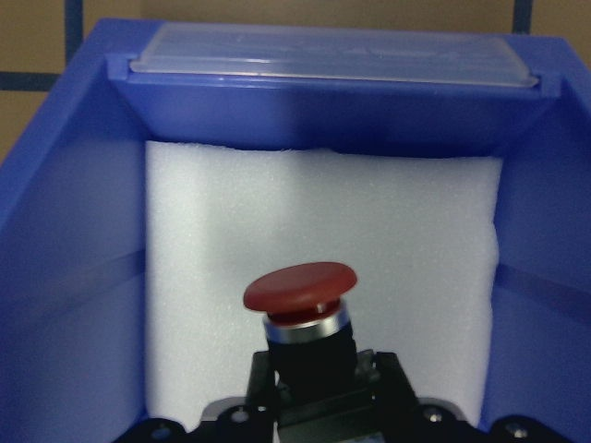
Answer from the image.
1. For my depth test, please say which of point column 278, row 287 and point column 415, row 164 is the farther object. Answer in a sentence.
Point column 415, row 164 sits farther back.
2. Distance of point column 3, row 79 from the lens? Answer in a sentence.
Point column 3, row 79 sits about 23.2 cm away.
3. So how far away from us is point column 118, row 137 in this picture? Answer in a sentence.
It's roughly 19.2 cm from the lens.
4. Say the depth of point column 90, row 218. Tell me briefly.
About 18.3 cm.
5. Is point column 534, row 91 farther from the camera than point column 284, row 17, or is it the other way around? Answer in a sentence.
It's point column 284, row 17.
